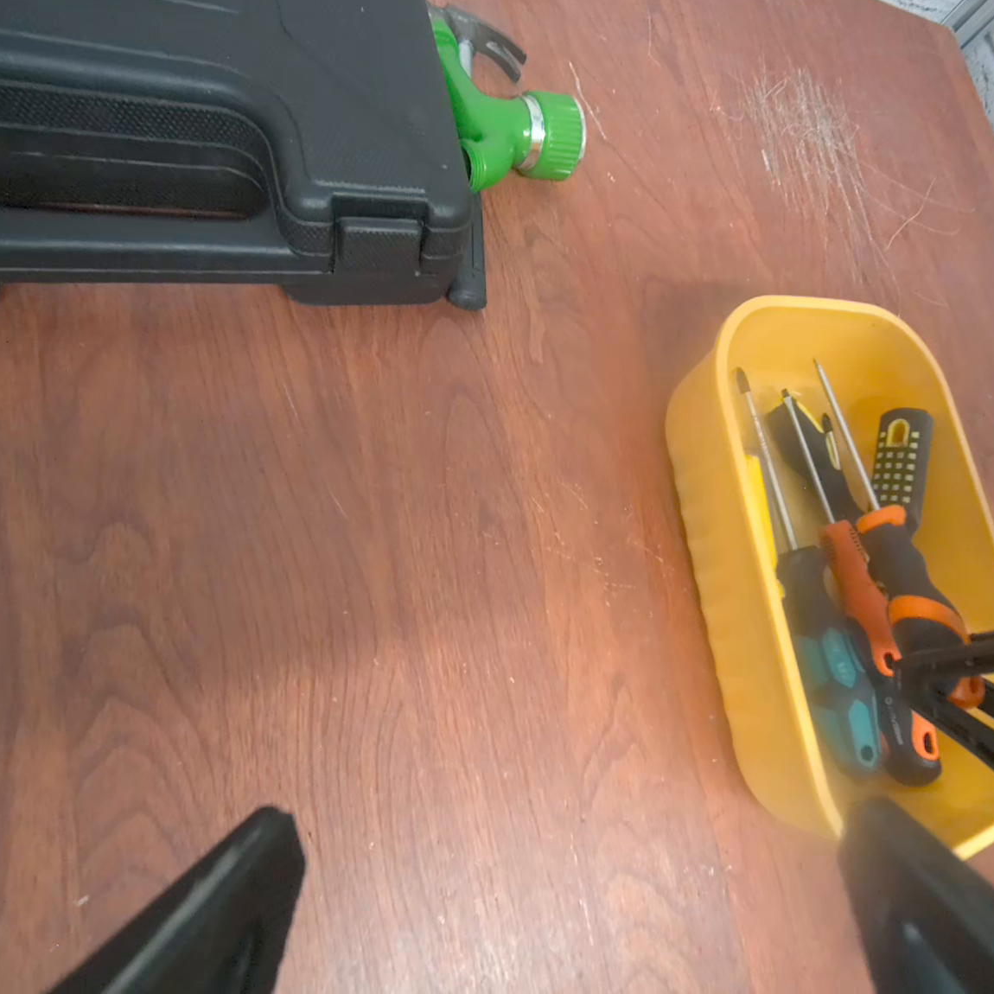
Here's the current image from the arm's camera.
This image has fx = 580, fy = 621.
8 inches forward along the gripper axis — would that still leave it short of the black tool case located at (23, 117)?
Nope.

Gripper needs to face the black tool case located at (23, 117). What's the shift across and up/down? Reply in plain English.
6.9 inches to the left and 4.1 inches up, then it's aligned.

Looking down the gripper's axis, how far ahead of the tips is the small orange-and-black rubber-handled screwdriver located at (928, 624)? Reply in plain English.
Around 4.9 inches to go.

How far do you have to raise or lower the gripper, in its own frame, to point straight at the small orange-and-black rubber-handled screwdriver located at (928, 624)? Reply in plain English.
In the gripper frame, the vertical correction needed to align with the small orange-and-black rubber-handled screwdriver located at (928, 624) is 2.5 inches down.

